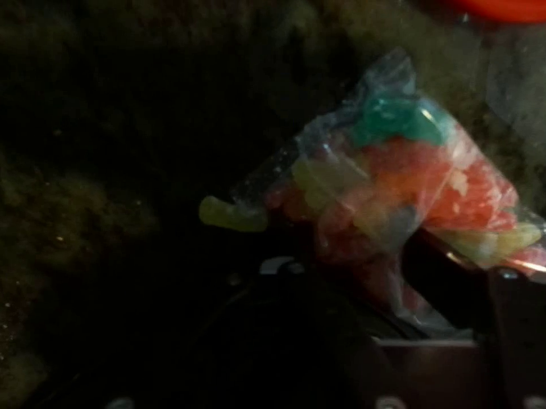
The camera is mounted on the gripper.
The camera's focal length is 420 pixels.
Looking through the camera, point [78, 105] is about 16.1 centimeters away.
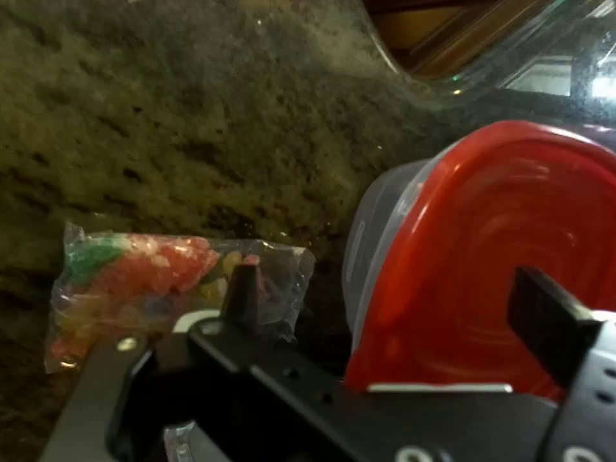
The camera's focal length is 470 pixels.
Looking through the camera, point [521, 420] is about 8.9 centimeters away.
